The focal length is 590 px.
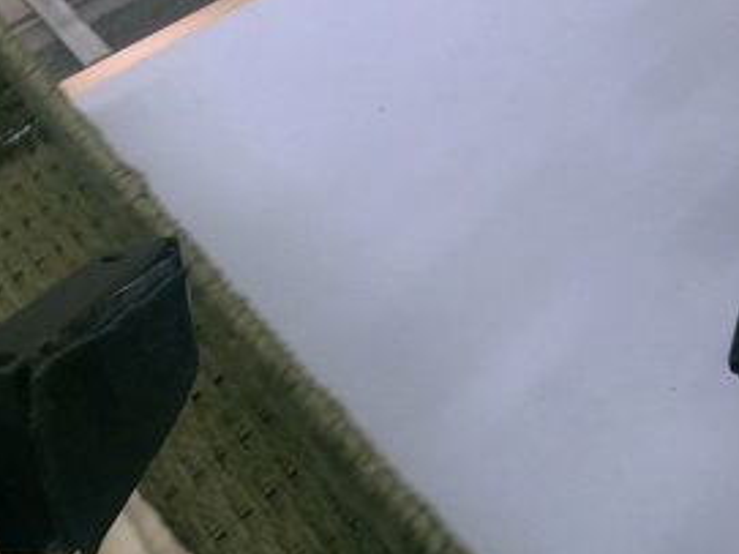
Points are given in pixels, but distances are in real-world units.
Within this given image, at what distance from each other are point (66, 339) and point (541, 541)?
0.602 ft

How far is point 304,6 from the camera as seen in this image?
0.368 m

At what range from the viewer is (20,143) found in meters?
0.322

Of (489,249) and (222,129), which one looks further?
(222,129)

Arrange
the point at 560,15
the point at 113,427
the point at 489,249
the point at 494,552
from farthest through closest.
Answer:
the point at 560,15 → the point at 489,249 → the point at 494,552 → the point at 113,427

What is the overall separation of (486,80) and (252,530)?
0.249 meters

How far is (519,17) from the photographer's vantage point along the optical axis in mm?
346

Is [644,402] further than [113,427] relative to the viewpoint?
Yes

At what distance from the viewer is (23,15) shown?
1481 millimetres

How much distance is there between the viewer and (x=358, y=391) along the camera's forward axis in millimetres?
238

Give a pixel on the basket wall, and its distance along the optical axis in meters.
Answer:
(257,443), 0.226 meters

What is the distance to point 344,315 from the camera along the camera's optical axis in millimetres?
257

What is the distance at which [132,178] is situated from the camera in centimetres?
14.7

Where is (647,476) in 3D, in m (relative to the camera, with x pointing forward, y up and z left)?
(0.209, -0.074, -0.103)

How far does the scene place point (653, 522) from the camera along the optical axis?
201 millimetres

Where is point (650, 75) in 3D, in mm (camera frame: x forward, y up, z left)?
(312, 111, -155)

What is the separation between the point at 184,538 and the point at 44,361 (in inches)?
6.72

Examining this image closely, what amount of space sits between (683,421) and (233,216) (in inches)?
8.53
